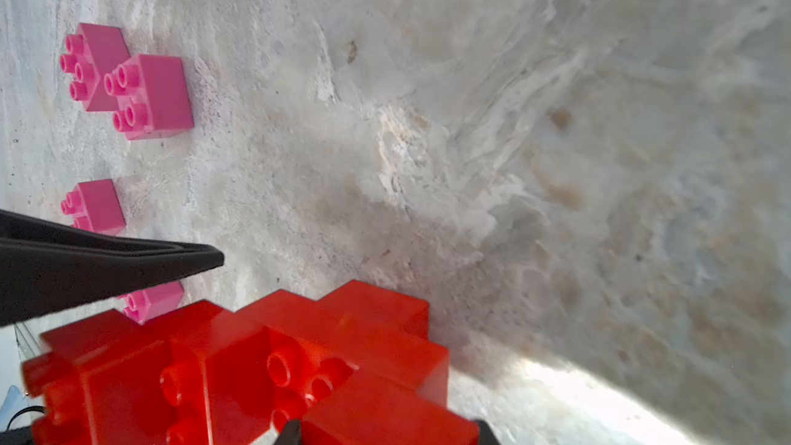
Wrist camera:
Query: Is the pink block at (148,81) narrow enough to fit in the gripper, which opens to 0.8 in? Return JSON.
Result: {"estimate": false}
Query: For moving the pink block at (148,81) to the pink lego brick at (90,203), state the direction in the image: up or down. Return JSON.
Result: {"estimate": "down"}
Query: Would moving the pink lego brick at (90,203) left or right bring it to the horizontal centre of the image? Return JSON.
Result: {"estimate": "right"}
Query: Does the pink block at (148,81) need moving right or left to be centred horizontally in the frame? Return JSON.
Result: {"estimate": "right"}
